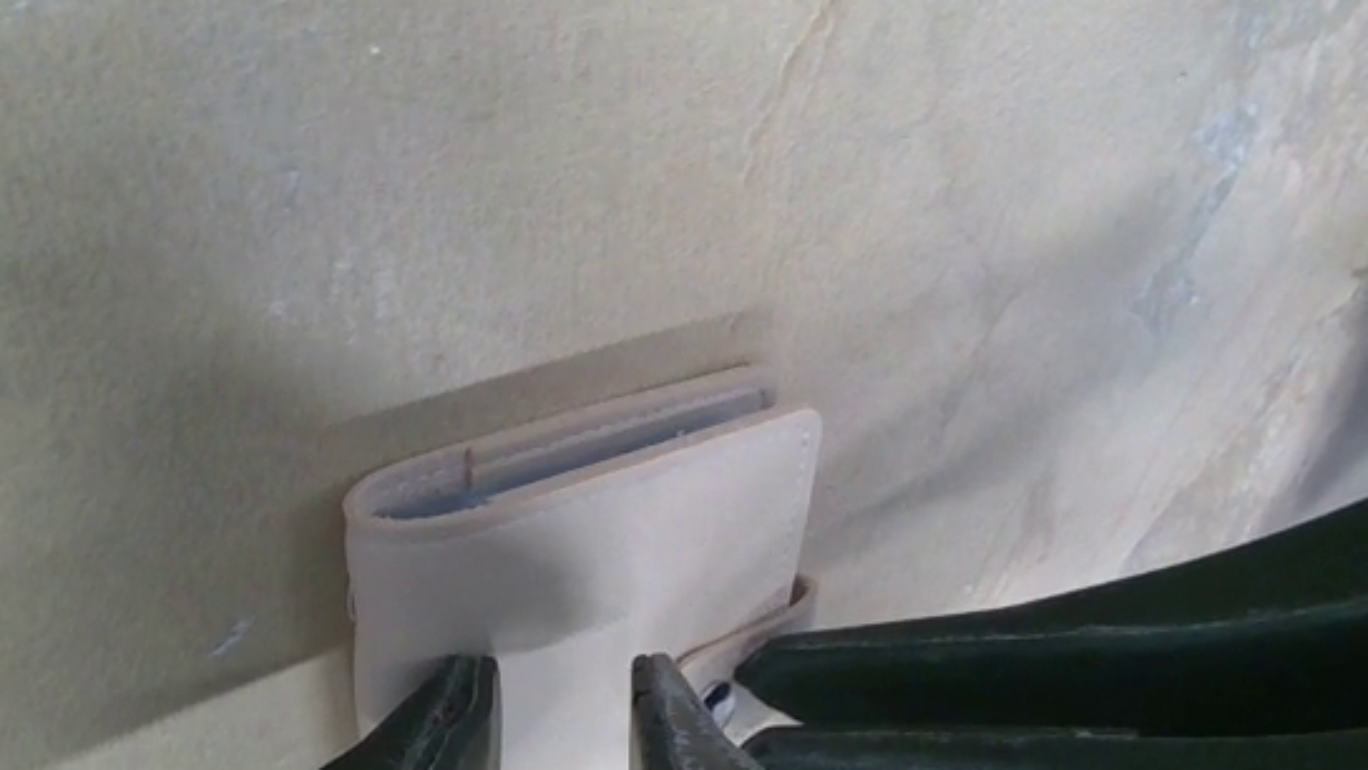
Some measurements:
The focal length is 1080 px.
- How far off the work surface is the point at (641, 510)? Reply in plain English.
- It's 1.6 centimetres up.
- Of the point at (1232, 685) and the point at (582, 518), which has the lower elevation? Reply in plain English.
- It's the point at (582, 518).
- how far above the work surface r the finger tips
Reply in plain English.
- The tips are 2.4 centimetres up.
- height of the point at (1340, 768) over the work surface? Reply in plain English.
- Its height is 9.7 centimetres.
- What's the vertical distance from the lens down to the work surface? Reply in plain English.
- It's 11.5 centimetres up.
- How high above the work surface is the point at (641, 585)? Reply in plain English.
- It's 1.7 centimetres up.
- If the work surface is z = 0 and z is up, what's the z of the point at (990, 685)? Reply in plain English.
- Its height is 5.2 centimetres.
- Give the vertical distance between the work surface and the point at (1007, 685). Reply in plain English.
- It's 5.4 centimetres up.
